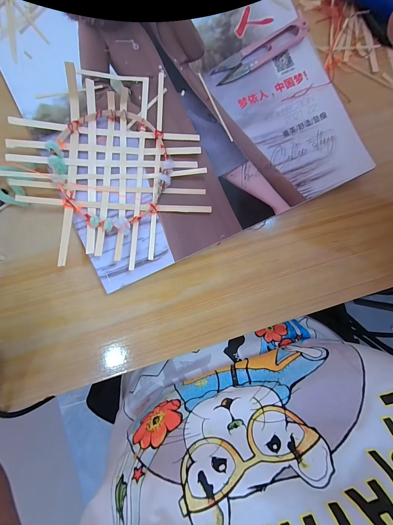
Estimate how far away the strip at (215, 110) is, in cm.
23.9
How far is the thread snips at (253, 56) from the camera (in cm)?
23.8
